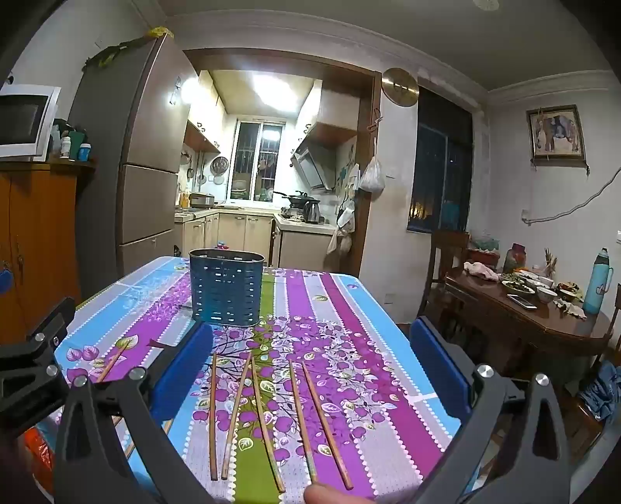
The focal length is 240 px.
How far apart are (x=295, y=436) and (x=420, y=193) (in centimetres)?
197.1

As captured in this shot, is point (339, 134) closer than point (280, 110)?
Yes

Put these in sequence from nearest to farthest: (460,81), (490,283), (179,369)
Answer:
(179,369) → (490,283) → (460,81)

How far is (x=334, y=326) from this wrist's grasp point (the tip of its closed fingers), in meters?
0.406

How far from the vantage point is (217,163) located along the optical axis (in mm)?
3293

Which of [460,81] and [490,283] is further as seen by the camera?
[460,81]

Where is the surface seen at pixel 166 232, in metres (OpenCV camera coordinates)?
(-0.865, -0.143, 1.222)

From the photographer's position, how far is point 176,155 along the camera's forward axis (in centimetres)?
117.2

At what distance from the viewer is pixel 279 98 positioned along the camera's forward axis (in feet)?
8.454

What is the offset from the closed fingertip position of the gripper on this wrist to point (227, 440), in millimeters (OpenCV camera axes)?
(-100, 177, 72)

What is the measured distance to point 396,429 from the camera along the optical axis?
242mm

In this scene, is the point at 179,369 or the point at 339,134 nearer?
the point at 179,369

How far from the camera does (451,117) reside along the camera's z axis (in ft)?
5.709

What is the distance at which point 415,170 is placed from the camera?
5.703 feet

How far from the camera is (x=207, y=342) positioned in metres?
0.104

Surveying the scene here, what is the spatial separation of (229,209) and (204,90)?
1696mm

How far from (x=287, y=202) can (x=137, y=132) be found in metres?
2.883

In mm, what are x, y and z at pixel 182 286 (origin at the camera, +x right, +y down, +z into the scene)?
(-363, 84, 594)

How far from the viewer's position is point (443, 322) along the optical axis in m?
1.648

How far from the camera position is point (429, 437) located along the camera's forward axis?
22.0cm

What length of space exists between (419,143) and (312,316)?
1.831m

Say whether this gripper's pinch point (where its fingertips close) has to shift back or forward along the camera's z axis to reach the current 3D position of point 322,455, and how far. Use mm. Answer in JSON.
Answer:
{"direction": "forward", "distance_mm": 72}

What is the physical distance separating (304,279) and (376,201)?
1.094m

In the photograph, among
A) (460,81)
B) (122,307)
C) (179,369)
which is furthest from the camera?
(460,81)

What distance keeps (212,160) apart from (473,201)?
3567 millimetres

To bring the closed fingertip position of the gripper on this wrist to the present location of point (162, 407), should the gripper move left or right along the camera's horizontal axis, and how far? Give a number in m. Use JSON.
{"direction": "left", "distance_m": 0.054}

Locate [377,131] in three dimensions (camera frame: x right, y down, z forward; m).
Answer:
(0.481, -0.926, 1.540)
